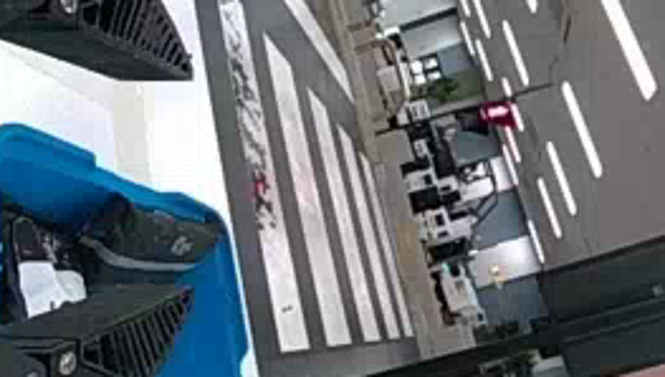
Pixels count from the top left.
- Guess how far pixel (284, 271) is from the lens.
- Roughly 9.7 feet.
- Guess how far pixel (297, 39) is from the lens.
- Roughly 16.3 feet.
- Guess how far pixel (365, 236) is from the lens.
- Roughly 17.0 feet.
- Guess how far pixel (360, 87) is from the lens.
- Roughly 23.3 feet.
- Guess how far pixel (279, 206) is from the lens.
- Roughly 10.4 feet.
